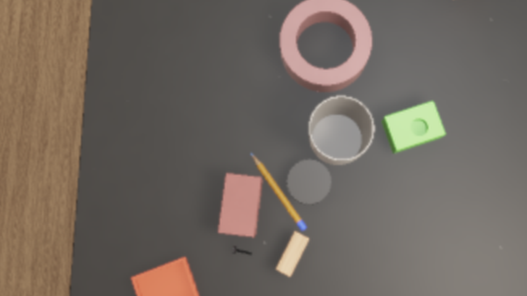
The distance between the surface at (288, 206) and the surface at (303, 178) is 0.040 metres.
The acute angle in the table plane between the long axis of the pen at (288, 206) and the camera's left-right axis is 55 deg.
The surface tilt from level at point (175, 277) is 1 deg.
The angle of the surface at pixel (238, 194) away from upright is 90 deg.
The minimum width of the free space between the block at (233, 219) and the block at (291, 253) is 0.041 metres.
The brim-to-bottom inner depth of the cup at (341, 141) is 0.099 metres.
